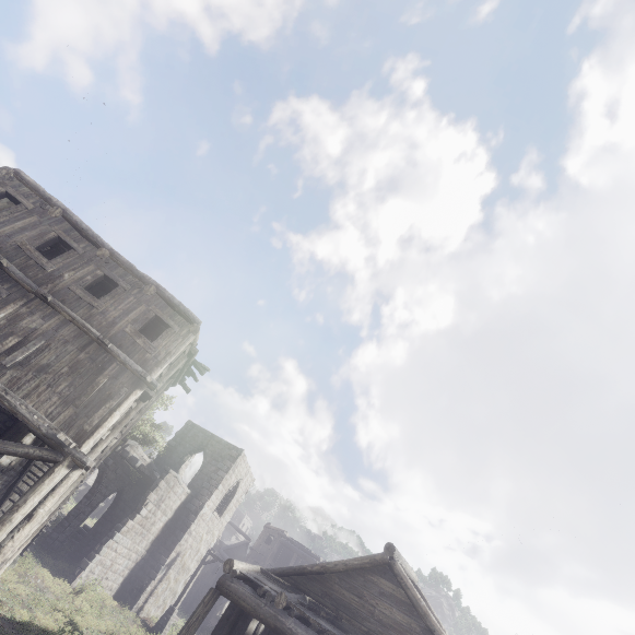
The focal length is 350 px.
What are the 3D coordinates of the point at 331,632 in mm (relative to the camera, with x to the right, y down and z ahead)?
(398, 9288, 10401)

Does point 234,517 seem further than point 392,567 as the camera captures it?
Yes

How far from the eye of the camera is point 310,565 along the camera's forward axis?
1349cm

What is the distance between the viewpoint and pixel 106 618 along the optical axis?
18.7 meters

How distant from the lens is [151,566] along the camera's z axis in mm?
22877

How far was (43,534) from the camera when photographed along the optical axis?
2143cm

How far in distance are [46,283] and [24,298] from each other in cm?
82

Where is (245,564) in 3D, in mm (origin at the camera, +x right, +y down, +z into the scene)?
(-2676, 9077, 12881)

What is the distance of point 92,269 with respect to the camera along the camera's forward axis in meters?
12.7

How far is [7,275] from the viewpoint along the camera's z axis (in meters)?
11.2

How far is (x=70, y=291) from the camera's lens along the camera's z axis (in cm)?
1195

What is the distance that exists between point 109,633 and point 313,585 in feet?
39.2

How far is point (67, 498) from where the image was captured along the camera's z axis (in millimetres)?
14844

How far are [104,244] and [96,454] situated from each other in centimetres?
768

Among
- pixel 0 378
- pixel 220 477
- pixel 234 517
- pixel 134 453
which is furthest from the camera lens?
pixel 234 517

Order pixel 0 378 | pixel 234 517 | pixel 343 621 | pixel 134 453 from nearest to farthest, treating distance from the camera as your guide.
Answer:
pixel 0 378 < pixel 343 621 < pixel 134 453 < pixel 234 517

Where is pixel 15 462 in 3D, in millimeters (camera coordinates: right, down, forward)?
(-11149, 5362, 12764)

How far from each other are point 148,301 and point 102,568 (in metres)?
17.2

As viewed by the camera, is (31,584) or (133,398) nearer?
(133,398)

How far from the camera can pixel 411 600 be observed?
12.0 metres

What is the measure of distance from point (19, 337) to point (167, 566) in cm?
2068

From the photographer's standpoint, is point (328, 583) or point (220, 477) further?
point (220, 477)

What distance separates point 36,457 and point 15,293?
17.2 feet
